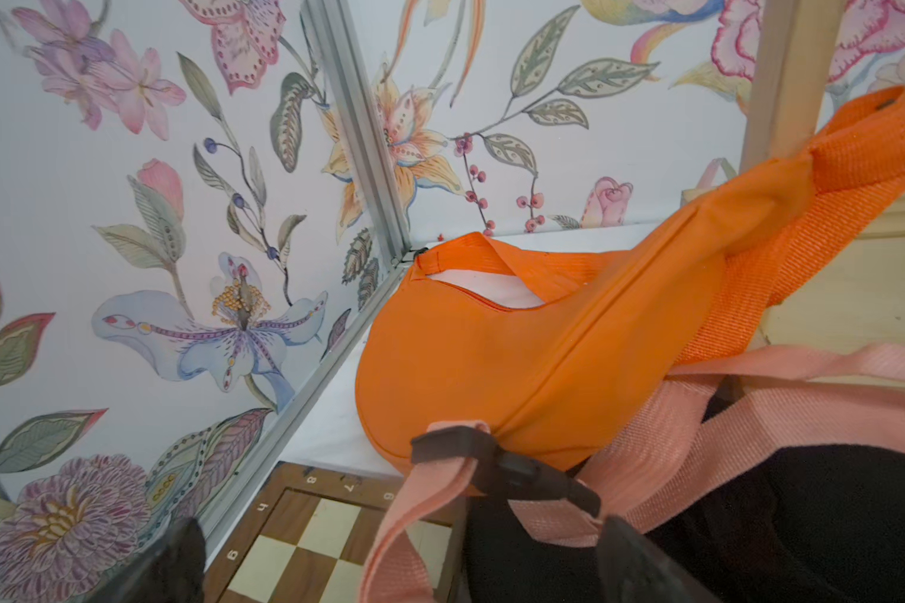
Robot, how far are your fingertips from the chessboard seen at (290, 584)? 12.2 cm
